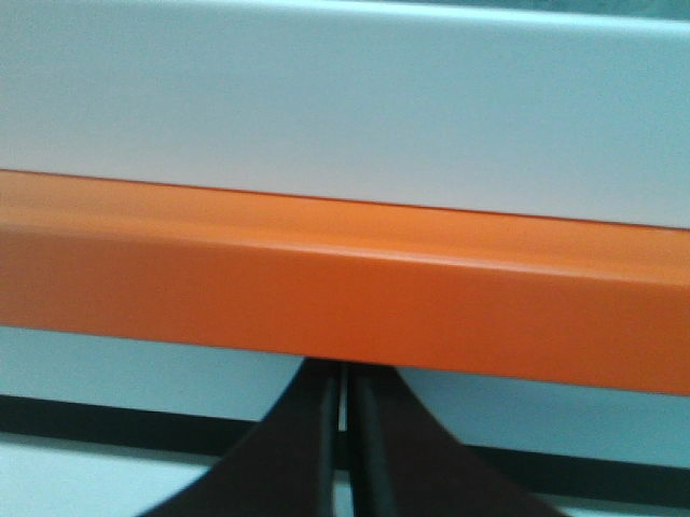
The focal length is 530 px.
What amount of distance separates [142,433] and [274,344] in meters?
0.088

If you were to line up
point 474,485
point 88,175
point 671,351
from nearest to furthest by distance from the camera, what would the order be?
point 474,485
point 671,351
point 88,175

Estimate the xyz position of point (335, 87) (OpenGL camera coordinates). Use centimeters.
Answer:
(-0.2, 2.6, -9.2)

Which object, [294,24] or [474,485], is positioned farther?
[294,24]

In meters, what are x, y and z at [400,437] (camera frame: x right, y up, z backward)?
(0.008, -0.027, -0.073)

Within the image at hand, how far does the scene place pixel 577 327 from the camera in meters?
0.083

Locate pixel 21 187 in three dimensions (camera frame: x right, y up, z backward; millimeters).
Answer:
(-62, 10, -102)

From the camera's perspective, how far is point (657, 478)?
0.460 feet

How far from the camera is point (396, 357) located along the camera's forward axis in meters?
0.087

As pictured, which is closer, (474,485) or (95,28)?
(474,485)

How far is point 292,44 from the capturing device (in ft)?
0.292

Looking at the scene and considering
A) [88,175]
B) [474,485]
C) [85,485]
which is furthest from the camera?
[85,485]

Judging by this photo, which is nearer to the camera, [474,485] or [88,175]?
[474,485]

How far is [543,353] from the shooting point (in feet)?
0.279

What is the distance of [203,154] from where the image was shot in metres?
0.101

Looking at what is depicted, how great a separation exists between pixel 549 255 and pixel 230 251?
2.03 inches

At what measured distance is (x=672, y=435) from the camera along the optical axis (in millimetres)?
135

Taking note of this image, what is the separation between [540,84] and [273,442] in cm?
6.9

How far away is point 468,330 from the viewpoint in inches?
3.35

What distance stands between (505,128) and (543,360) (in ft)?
0.128

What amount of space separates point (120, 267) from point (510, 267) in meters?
0.063

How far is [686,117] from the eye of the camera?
0.287 feet

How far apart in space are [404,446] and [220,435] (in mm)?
96
